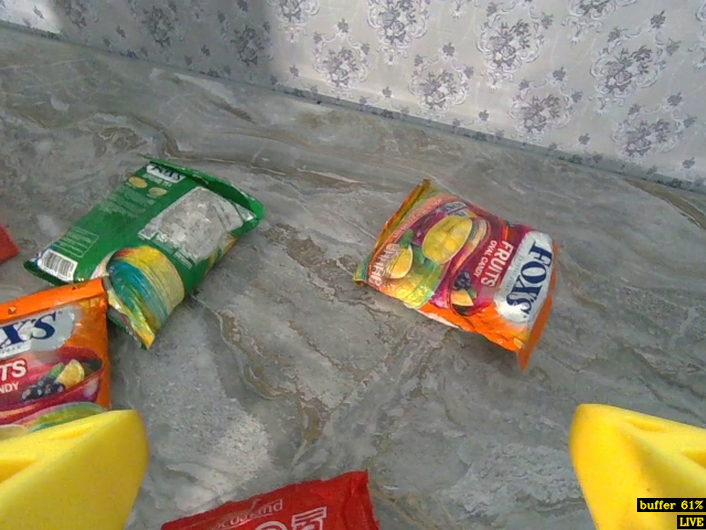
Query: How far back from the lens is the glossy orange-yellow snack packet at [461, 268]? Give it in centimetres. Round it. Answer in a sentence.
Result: The distance from the camera to the glossy orange-yellow snack packet at [461, 268] is 34 centimeters.
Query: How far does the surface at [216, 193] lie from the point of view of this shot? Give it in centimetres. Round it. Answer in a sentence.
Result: The camera sees the surface at [216, 193] at a depth of 39 centimeters.
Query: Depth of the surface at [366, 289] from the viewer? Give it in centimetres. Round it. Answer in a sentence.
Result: The camera is separated from the surface at [366, 289] by 37 centimeters.
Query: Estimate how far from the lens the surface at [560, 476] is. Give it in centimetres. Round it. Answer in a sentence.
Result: The estimated depth of the surface at [560, 476] from the camera is 29 centimeters.
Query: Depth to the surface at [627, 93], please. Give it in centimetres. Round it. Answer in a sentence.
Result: Measured from the camera, the surface at [627, 93] is 44 centimeters away.
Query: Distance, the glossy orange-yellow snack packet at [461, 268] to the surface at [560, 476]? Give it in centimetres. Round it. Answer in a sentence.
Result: In the real scene, the glossy orange-yellow snack packet at [461, 268] and the surface at [560, 476] are separated by 16 centimeters, point to point.
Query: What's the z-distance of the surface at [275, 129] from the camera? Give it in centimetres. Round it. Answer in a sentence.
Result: The distance from the camera to the surface at [275, 129] is 48 centimeters.
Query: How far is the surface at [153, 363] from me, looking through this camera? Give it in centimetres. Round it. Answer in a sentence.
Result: Measured from the camera, the surface at [153, 363] is 31 centimeters away.
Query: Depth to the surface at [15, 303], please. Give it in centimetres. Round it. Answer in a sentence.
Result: The surface at [15, 303] has a depth from the camera of 31 centimeters.
